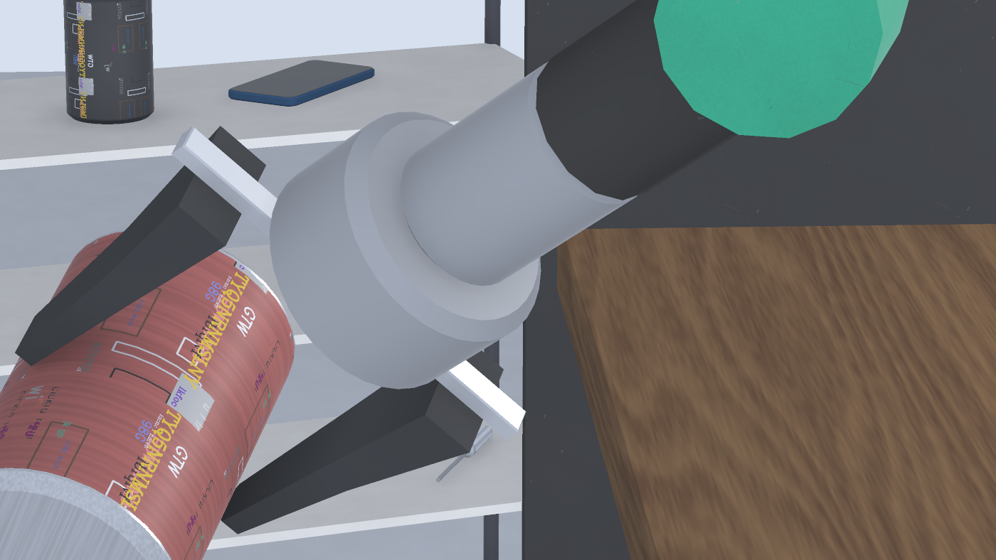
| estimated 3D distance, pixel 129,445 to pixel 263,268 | 2.28 m |
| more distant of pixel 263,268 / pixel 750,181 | Pixel 263,268 |
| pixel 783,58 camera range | 0.87 m |
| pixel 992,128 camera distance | 1.71 m |
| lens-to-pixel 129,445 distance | 1.04 m |
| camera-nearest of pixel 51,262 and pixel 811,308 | Pixel 811,308 |
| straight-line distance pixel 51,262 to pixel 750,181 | 3.03 m |
